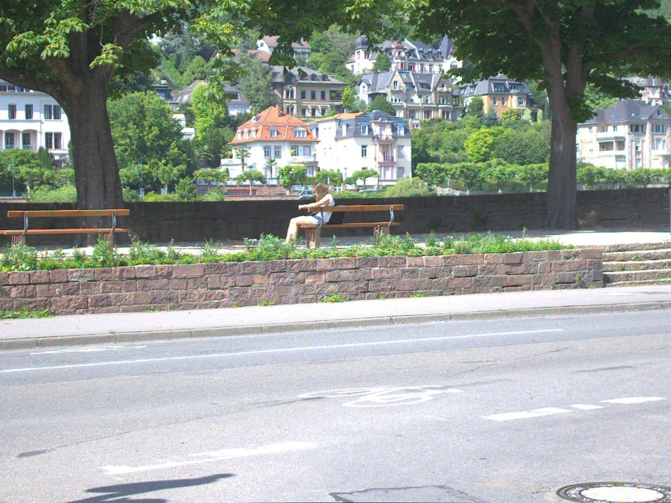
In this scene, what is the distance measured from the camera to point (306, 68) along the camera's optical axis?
27.6m

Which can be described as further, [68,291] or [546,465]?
[68,291]

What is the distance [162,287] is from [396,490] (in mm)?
13585

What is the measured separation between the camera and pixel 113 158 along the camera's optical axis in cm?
2795

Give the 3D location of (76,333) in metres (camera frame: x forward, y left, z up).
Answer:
(17.76, 3.20, -1.00)

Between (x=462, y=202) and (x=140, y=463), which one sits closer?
(x=140, y=463)

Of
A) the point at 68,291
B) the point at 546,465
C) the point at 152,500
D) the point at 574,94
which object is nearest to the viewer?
the point at 152,500

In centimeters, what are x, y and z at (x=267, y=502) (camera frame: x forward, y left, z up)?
(762, 36, -132)

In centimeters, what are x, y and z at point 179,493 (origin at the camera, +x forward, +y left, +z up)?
(788, 85, -131)

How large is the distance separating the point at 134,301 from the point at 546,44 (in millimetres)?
16822

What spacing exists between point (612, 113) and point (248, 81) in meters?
11.6

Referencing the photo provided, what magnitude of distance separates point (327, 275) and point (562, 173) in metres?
13.3

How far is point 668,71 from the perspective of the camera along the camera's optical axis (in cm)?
3774

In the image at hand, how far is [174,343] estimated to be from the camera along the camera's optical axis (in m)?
17.6

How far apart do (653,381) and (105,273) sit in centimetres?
1029

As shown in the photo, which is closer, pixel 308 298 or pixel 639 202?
pixel 308 298

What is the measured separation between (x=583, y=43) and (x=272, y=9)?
1061 centimetres

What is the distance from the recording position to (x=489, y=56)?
39124 mm

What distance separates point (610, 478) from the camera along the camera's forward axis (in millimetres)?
8201

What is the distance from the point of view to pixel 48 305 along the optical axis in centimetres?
2015

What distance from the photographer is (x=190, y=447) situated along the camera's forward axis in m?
9.23

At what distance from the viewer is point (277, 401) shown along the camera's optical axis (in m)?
11.2

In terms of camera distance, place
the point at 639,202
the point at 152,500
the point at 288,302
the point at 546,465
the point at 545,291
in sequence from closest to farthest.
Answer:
the point at 152,500
the point at 546,465
the point at 288,302
the point at 545,291
the point at 639,202
